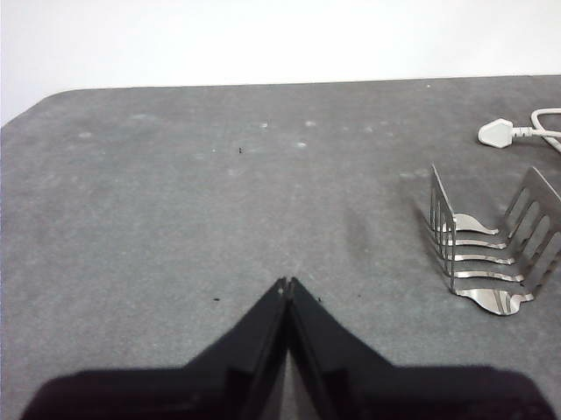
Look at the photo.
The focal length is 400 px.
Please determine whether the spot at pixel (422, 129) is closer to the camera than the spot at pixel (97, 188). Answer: no
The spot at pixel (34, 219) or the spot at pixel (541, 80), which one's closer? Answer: the spot at pixel (34, 219)
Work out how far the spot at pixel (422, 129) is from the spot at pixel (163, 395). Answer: 53.9 cm
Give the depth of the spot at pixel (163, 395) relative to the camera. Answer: 5.3 cm
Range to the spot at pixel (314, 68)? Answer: 72.0 cm
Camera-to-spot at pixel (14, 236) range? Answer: 35.4 cm
